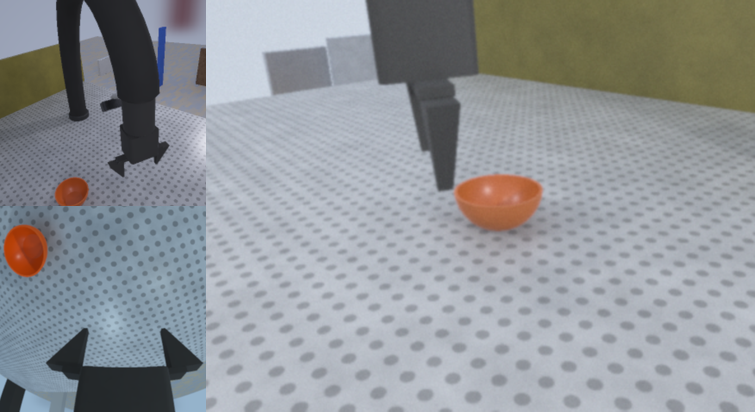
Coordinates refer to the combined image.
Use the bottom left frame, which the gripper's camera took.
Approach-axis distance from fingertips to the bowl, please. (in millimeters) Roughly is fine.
110 mm more.

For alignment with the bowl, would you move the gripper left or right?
Left, I think.

